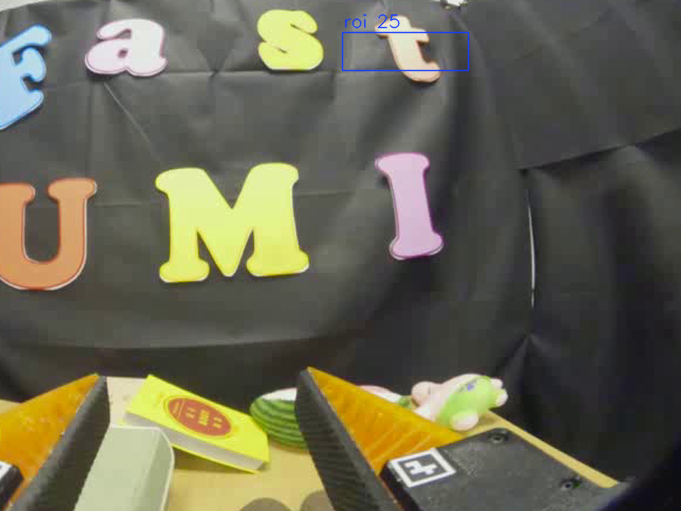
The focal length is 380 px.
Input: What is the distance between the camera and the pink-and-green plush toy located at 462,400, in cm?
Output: Roughly 66.8 cm.
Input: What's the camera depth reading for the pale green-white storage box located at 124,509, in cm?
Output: Roughly 37.0 cm.
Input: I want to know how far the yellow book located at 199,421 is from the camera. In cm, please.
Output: Roughly 57.3 cm.
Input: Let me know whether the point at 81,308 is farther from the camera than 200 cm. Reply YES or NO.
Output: NO.
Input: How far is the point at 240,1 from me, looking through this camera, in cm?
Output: Roughly 100.7 cm.
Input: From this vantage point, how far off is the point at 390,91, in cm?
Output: Roughly 108.0 cm.
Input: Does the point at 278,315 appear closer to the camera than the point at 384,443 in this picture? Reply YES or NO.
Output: NO.
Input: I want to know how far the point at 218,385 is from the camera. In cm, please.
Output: Roughly 84.6 cm.
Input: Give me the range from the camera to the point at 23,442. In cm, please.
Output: Roughly 6.8 cm.
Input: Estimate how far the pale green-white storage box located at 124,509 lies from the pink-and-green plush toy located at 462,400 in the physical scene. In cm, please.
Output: Roughly 60.7 cm.
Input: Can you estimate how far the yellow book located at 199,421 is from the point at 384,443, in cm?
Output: Roughly 59.0 cm.
